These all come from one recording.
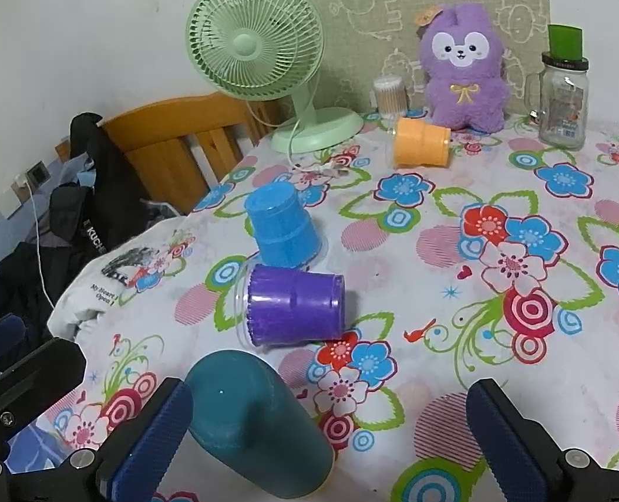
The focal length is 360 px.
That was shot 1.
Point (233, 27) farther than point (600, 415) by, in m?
0.267 metres
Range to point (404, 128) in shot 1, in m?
0.442 metres
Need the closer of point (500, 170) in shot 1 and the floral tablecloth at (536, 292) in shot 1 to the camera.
The floral tablecloth at (536, 292) in shot 1
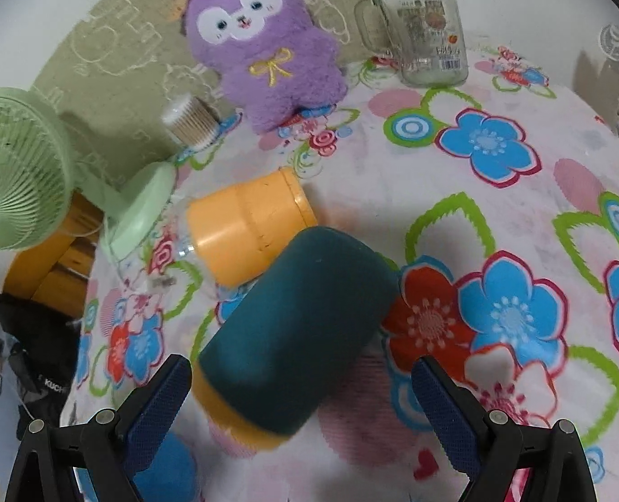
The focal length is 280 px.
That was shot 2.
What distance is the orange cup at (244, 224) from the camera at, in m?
0.157 metres
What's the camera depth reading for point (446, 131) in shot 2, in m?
0.201 metres
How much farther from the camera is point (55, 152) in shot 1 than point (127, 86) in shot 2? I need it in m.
0.891 metres
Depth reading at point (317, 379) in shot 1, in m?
0.276 metres
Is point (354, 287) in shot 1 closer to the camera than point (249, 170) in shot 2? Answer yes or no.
No
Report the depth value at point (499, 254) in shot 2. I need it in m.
0.140 metres
